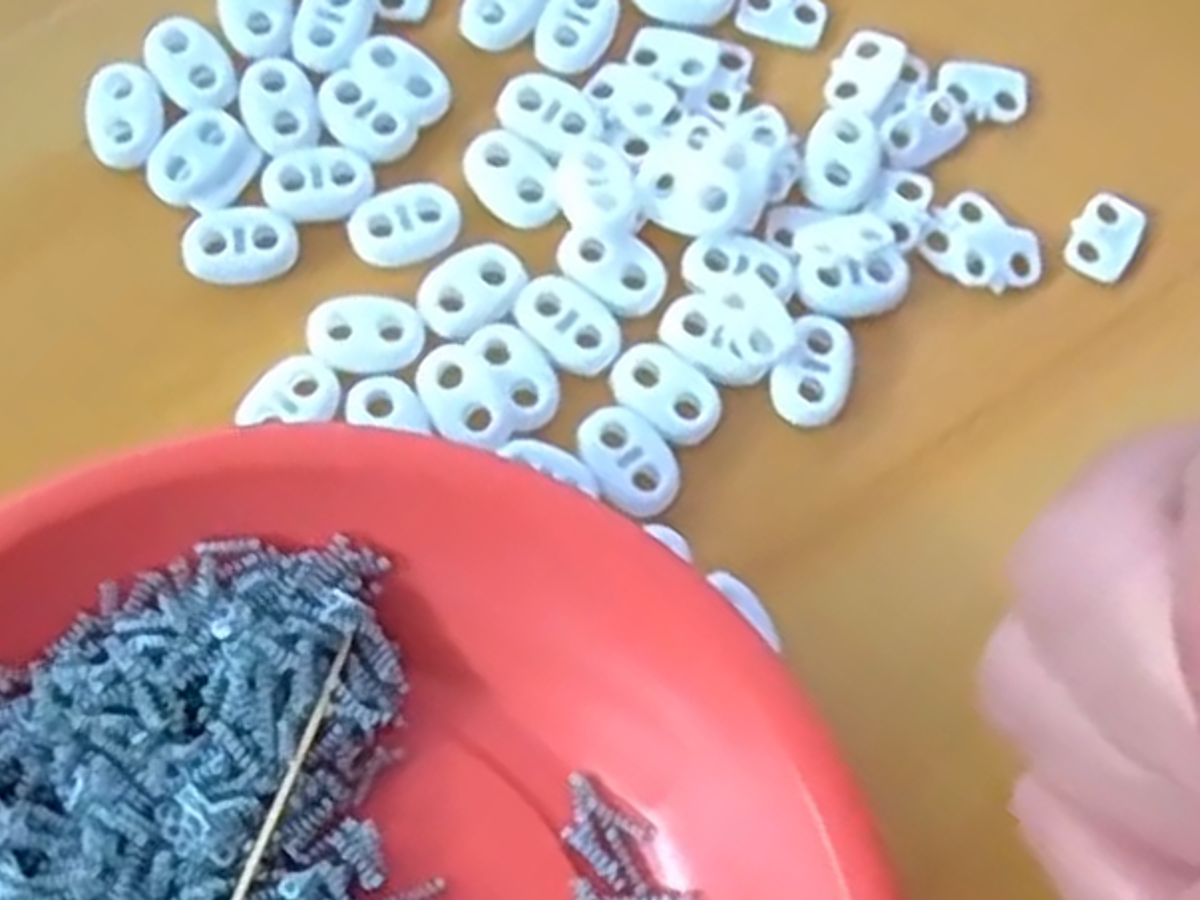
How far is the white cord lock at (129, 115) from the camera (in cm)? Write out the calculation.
Edges: (124, 61), (124, 170)
True size ≈ 2.2 cm
Size in the image = 170 - 61 = 109 px
Focal length ≈ 1470 px
Distance = focal length * true size / size in the image = 1470 * 2.2 / 109 = 29.7 cm
